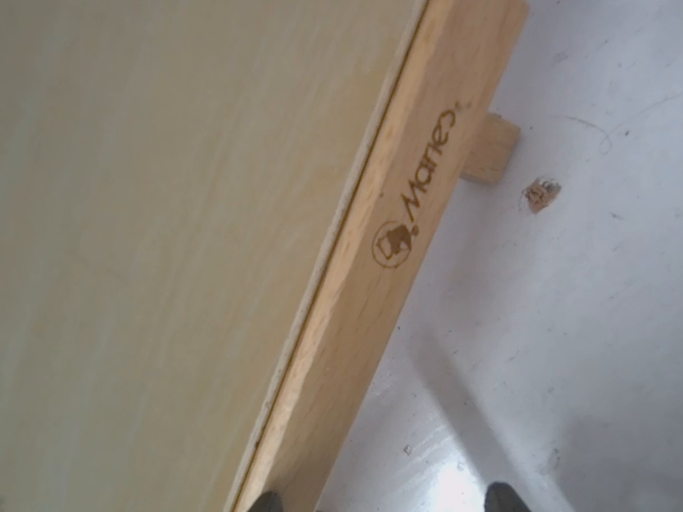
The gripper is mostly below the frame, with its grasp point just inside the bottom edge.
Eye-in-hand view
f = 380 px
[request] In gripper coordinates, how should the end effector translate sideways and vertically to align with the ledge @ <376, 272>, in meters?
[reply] right 0.002 / up 0.052
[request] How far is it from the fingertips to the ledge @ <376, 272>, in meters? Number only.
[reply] 0.056
